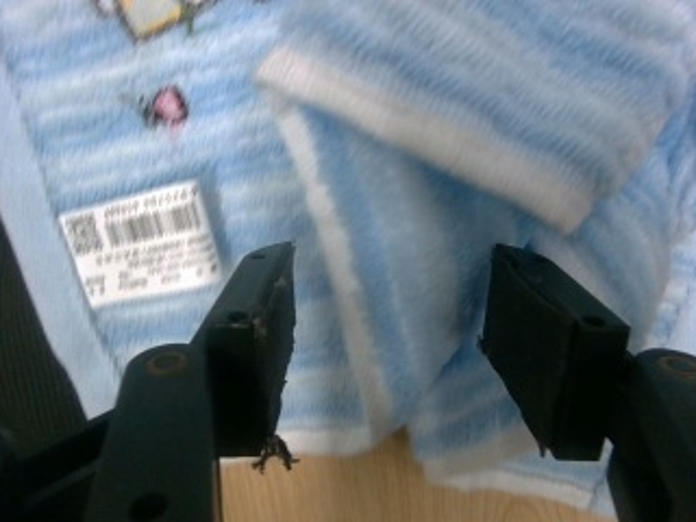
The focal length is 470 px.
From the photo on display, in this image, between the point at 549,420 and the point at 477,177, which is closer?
the point at 549,420

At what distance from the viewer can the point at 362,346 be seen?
0.407ft

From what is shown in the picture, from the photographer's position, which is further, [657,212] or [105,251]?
[105,251]

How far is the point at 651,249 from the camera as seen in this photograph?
117mm

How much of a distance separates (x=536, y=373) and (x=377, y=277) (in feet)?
0.148

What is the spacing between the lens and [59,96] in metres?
0.132

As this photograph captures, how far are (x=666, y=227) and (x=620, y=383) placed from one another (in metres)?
0.074

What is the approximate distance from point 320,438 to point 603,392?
0.091 m

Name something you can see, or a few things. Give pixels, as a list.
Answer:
- white barcode label [146,238]

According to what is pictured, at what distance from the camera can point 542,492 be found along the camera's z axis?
0.150m

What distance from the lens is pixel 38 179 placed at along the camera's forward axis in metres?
0.141

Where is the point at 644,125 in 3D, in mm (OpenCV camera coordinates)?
(65, -30, 103)

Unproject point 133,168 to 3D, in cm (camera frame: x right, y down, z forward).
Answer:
(-6.1, -2.7, 13.5)

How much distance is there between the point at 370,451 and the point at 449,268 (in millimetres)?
68

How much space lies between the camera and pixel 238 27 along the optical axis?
103 millimetres

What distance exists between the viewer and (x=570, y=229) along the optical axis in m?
0.108

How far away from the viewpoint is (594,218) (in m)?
0.112
